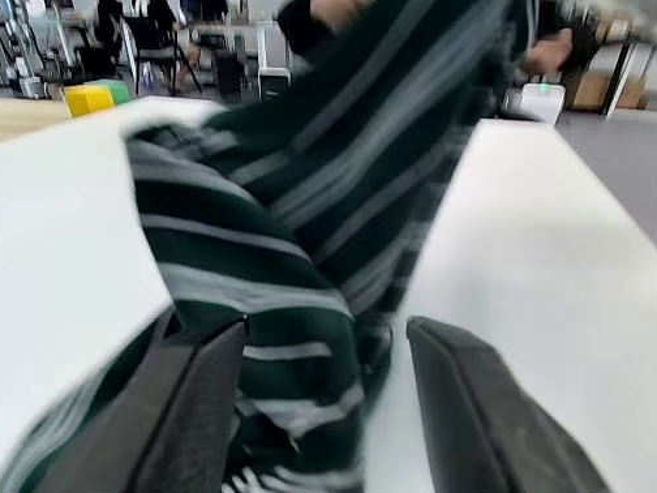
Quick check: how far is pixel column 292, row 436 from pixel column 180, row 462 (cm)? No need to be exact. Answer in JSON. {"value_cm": 8}
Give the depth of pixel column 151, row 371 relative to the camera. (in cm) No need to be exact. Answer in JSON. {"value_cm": 7}
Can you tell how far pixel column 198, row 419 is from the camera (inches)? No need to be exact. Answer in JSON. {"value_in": 3}
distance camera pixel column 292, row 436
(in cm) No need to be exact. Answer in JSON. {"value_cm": 13}
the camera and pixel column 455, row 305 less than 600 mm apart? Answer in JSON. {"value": true}
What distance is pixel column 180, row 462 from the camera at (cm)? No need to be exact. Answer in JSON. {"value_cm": 6}
